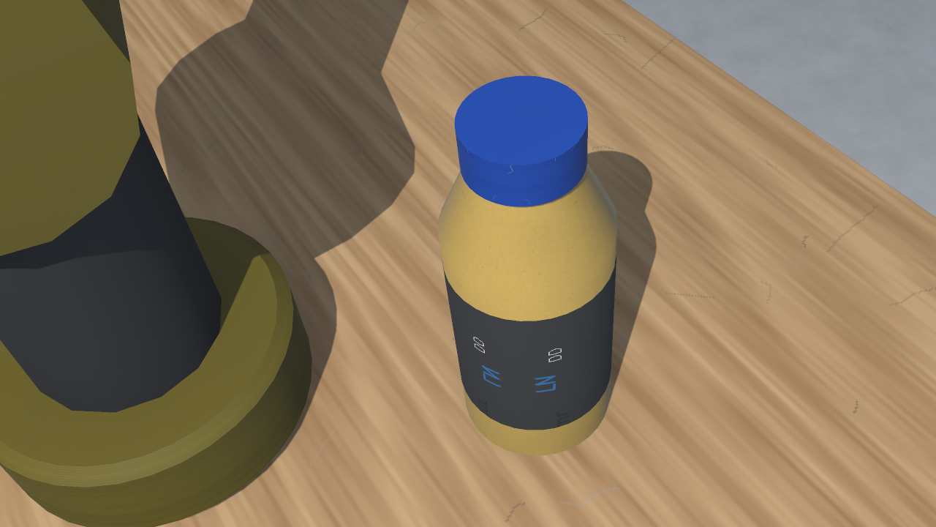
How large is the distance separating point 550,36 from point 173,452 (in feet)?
0.806

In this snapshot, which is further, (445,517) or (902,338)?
(902,338)

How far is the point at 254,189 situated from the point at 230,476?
13.0 cm

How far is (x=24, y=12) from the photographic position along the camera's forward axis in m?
0.167

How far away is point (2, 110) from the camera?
7.04 inches

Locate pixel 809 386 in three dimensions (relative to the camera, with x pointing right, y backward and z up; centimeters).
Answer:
(10.5, -29.6, -3.8)

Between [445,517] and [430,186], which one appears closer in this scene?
[445,517]

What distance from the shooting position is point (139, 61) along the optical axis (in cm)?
43.3

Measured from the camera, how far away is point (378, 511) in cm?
28.2

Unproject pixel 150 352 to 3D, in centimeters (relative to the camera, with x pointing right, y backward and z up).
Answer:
(-8.5, -26.0, -2.4)

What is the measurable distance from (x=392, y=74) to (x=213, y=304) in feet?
0.539

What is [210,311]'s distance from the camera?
10.96 inches

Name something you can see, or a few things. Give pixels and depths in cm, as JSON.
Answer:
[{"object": "bottle", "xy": [529, 266], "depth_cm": 22.6}]

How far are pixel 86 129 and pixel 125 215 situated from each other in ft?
0.153

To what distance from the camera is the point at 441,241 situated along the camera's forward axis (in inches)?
9.48

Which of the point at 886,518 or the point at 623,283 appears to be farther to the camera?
the point at 623,283

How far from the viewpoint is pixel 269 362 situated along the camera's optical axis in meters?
0.278

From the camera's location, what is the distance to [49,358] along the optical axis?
0.823ft
